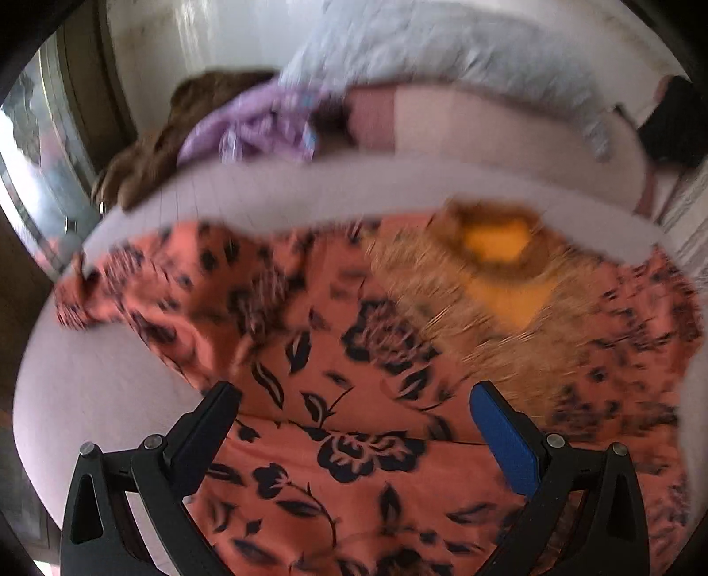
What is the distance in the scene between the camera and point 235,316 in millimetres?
202

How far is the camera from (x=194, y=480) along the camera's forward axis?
2.39 inches

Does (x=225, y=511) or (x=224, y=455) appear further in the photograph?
(x=224, y=455)

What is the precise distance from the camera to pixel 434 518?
12.0cm

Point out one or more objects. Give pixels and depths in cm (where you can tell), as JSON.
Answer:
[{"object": "purple garment", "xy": [256, 129], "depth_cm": 35.3}, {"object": "glass door", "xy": [40, 155]}, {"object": "pink bolster", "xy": [508, 129], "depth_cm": 35.5}, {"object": "grey quilted pillow", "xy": [442, 40]}]

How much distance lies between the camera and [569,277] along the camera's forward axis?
0.702 ft

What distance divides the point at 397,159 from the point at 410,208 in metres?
0.171

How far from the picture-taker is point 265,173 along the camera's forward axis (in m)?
0.380

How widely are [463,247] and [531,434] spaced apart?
22.0 centimetres

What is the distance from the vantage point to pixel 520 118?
333mm

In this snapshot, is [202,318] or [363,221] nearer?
[202,318]

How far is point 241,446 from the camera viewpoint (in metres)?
0.153

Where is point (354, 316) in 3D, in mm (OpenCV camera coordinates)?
(1, 10, 218)

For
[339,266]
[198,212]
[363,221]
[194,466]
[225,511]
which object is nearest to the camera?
[194,466]

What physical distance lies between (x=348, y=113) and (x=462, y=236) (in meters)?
0.369

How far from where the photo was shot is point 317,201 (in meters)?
0.325

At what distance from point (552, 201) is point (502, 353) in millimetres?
347

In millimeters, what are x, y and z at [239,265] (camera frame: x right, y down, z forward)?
(-103, -35, 228)
